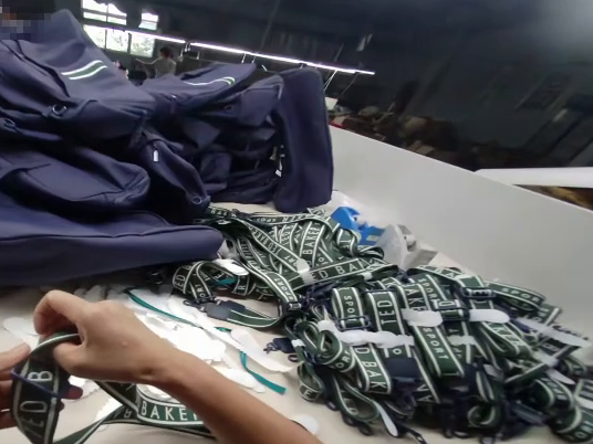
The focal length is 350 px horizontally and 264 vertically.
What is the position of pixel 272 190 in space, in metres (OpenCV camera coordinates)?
(-0.087, -0.141, 1.291)

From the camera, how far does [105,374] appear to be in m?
0.201

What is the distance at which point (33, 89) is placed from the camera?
0.581 m

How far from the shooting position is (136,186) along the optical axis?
0.692m

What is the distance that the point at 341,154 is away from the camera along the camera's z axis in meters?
1.564

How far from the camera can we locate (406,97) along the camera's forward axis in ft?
29.736

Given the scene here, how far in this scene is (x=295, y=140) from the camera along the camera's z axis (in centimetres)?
122.1

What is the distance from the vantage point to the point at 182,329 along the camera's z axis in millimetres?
523

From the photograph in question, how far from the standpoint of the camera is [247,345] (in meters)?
0.543

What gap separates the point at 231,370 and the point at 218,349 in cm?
4.9

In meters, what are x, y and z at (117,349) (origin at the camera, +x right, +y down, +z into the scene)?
(-0.121, 0.118, 0.209)

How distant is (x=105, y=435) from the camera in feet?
0.999

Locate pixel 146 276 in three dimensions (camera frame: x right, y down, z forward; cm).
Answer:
(-28.0, 13.0, 62.8)

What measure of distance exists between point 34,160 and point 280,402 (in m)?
0.672
